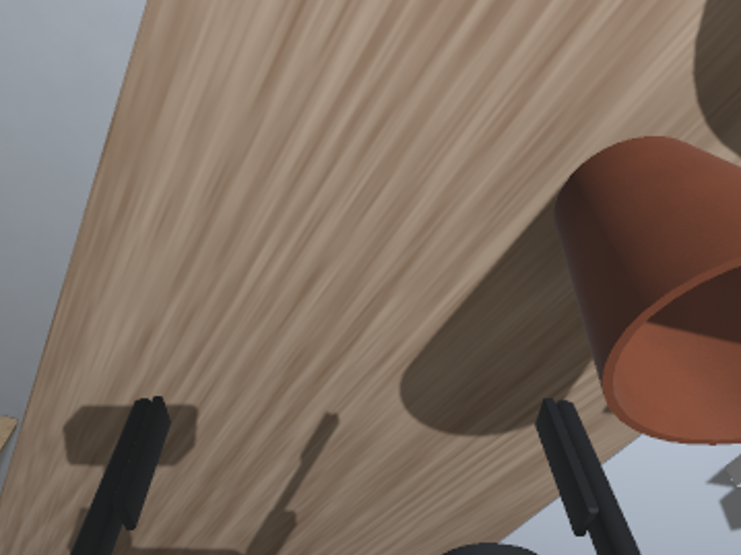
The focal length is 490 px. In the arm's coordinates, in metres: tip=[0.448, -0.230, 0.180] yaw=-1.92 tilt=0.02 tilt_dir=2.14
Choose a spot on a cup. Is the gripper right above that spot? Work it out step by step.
Cup: at (733, 324)
Where the gripper would land: (352, 195)
Error right in the picture ≈ 0.139 m
Error up in the picture ≈ -0.027 m
Picture right, in the arm's axes = (cos(yaw), sin(yaw)) = (cos(-1.92), sin(-1.92)) = (-0.342, -0.940)
Picture up, in the arm's axes = (-sin(yaw), cos(yaw)) = (0.940, -0.342)
Move = error right · picture right + error up · picture up = 0.139 · (-0.342, -0.940) + (-0.027) · (0.940, -0.342) = (-0.073, -0.121) m
Target = tip + move = (0.448, -0.230) + (-0.073, -0.121) = (0.375, -0.351) m
Distance to move = √((-0.073)² + (-0.121)²) = 0.141 m
Lined up (within 0.02 m)? 0.141 ≥ 0.02, so no
